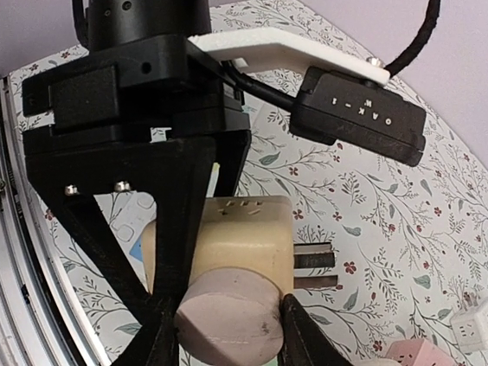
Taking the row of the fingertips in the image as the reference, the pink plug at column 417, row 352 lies below it.
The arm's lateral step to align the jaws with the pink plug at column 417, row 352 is 19.6 cm to the right.
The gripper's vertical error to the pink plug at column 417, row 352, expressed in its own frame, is 18.0 cm down.
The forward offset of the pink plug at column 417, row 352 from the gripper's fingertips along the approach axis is 4.3 cm.
